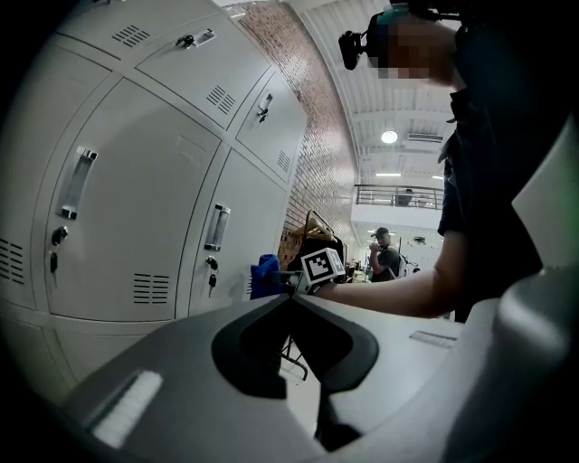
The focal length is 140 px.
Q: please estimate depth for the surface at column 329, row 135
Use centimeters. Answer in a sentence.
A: The camera depth at the surface at column 329, row 135 is 214.6 centimetres.
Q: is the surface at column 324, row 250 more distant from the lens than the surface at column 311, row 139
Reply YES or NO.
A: NO
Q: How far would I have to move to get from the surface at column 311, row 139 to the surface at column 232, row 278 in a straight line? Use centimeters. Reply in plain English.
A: Straight-line distance, the surface at column 311, row 139 to the surface at column 232, row 278: 187.8 centimetres.
